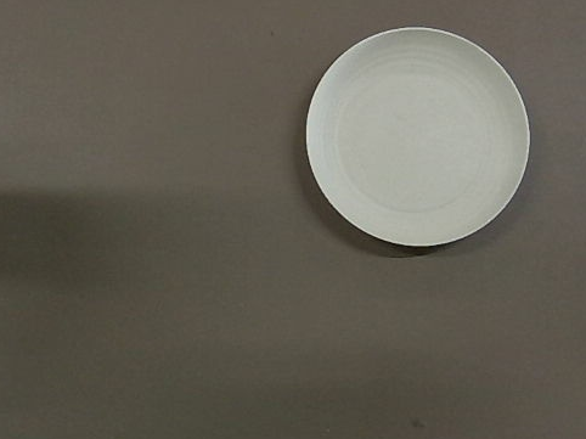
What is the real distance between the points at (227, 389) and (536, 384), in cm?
31.2
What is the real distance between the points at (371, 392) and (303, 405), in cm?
7.0
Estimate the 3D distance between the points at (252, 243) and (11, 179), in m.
0.26
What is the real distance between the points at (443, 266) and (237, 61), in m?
0.30
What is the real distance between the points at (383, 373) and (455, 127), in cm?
26.4
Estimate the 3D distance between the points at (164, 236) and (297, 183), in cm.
14.7
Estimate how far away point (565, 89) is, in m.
0.88
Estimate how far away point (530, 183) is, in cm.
86.2
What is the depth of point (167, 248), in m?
0.85
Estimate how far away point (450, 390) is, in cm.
84.2
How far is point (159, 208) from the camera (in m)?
0.86
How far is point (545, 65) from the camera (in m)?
0.88
